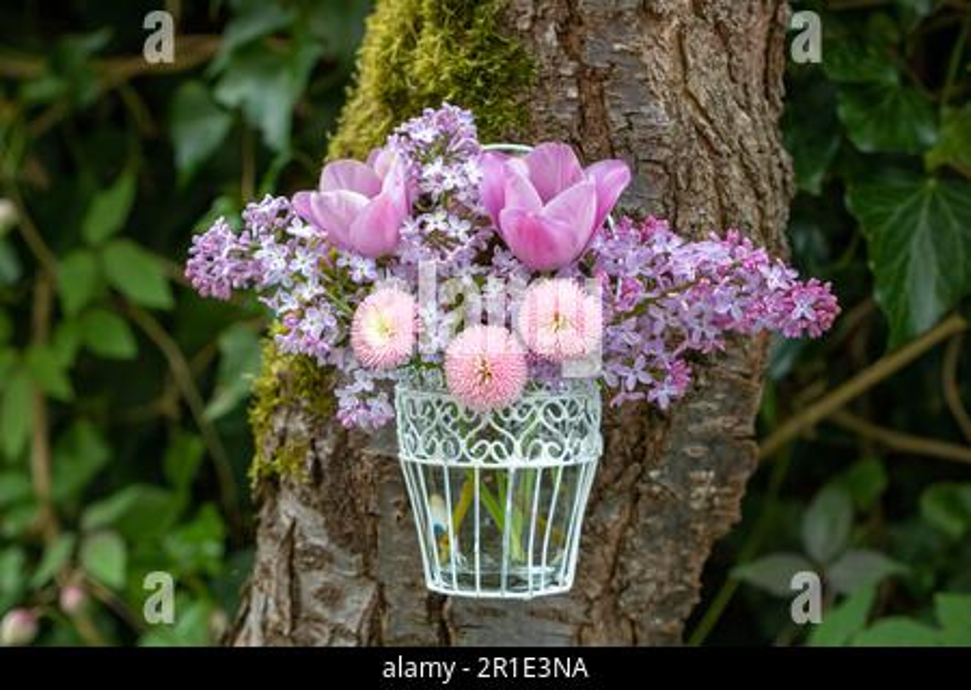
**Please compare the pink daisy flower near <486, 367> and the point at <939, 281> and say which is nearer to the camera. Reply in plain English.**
The pink daisy flower near <486, 367>, by the look of it.

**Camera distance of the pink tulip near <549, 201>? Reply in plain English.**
The pink tulip near <549, 201> sits about 1.068 meters away.

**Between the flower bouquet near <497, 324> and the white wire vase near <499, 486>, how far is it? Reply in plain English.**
~0.095 meters

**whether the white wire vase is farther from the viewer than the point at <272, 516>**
Nope

